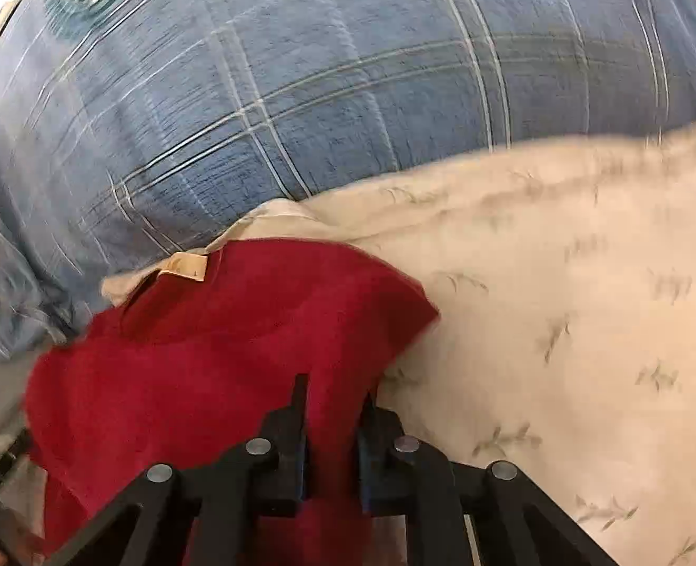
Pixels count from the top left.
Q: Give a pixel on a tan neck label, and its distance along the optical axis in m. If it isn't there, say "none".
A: (186, 267), 0.207m
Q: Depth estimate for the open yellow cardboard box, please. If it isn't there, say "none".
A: none
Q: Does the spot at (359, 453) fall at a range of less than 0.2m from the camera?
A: Yes.
